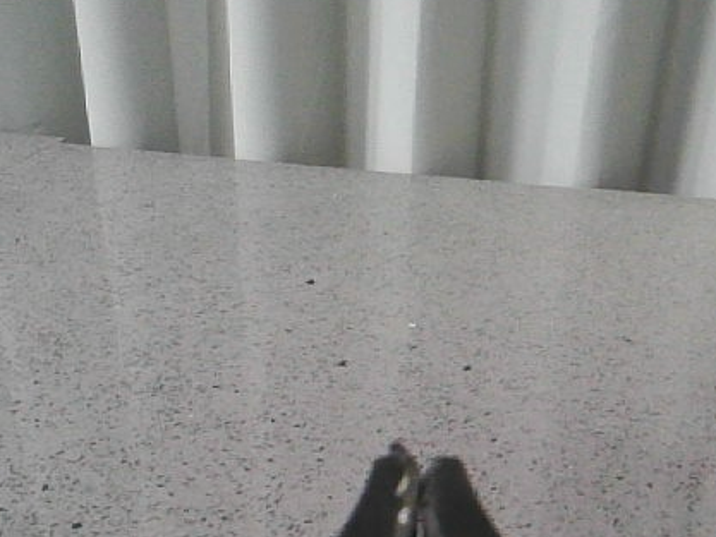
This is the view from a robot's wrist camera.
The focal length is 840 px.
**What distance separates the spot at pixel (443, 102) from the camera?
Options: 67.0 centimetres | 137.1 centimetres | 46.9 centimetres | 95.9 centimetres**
67.0 centimetres

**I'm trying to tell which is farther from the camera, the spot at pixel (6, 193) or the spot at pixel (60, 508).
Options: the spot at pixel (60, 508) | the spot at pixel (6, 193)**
the spot at pixel (6, 193)

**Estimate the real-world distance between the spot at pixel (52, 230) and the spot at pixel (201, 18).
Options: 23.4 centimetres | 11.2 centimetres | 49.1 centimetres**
23.4 centimetres

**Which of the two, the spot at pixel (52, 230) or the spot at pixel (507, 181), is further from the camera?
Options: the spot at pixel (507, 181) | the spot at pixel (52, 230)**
the spot at pixel (507, 181)

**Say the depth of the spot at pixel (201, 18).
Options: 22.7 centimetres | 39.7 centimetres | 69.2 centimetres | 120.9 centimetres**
69.2 centimetres

